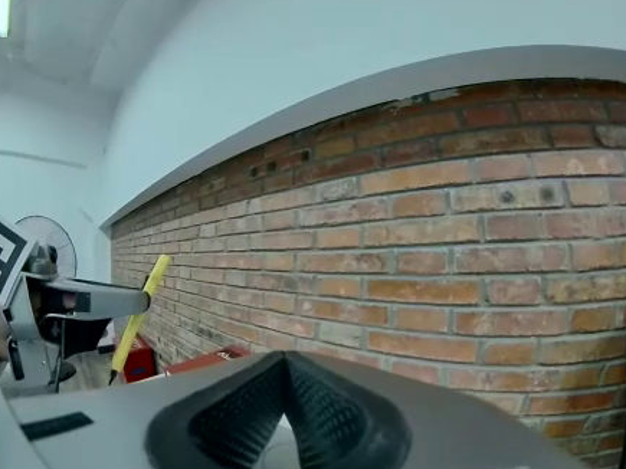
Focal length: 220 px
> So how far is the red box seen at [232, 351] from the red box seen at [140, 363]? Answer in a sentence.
A straight line from the red box seen at [232, 351] to the red box seen at [140, 363] would be 89.5cm long.
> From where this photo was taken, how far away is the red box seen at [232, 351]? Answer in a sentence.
Relative to the camera, the red box seen at [232, 351] sits at a depth of 63.4cm.
